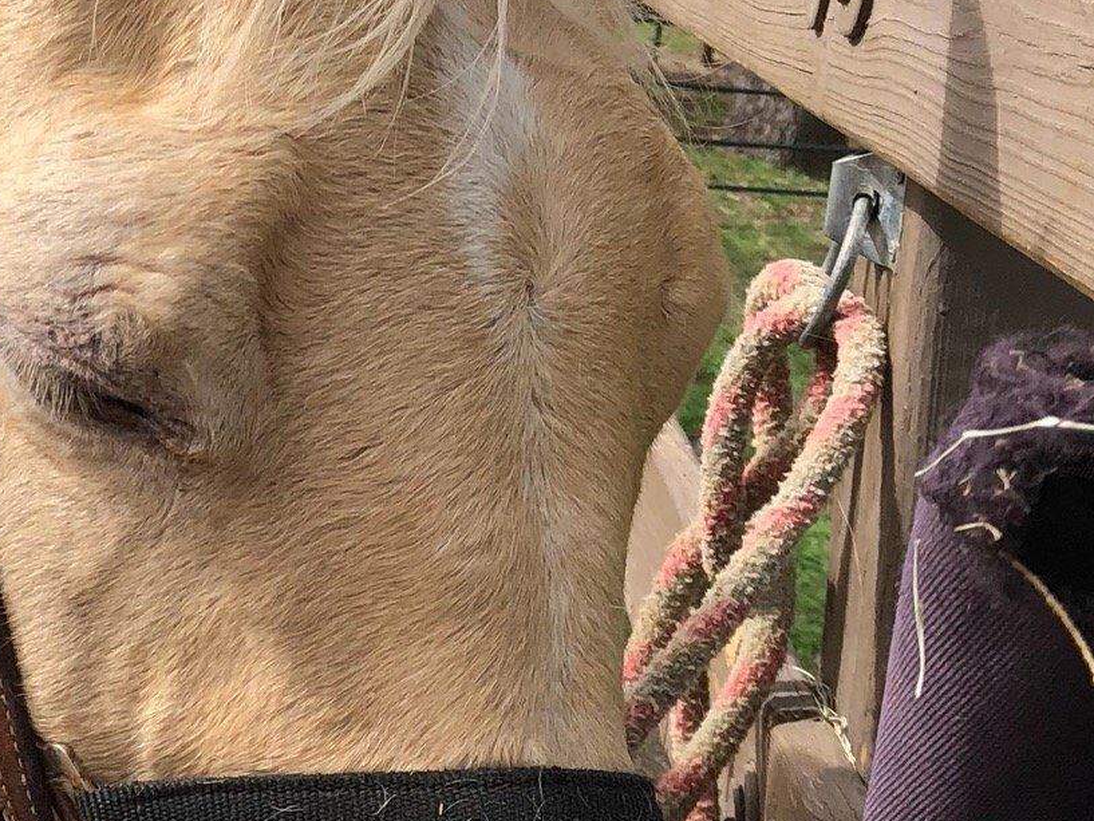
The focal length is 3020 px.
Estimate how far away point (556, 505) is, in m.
0.793
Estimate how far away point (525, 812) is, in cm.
77.6
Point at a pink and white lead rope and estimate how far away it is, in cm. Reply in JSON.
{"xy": [741, 606], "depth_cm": 90.8}
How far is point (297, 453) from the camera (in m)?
0.789
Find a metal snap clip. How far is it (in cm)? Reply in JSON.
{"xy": [856, 233], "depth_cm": 94.6}
